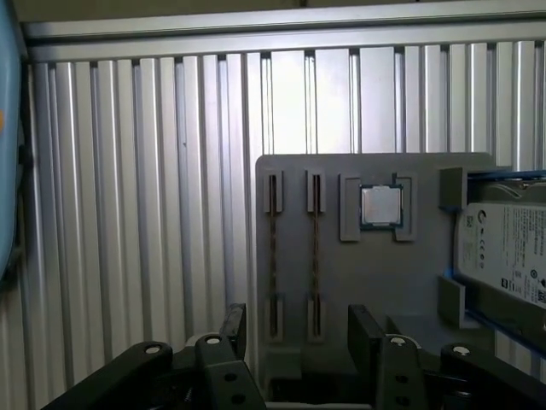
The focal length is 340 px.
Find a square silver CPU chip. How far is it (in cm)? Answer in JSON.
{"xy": [381, 204], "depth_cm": 28.2}
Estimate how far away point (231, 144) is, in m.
0.304
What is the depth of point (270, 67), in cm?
30.2
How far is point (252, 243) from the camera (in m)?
0.308
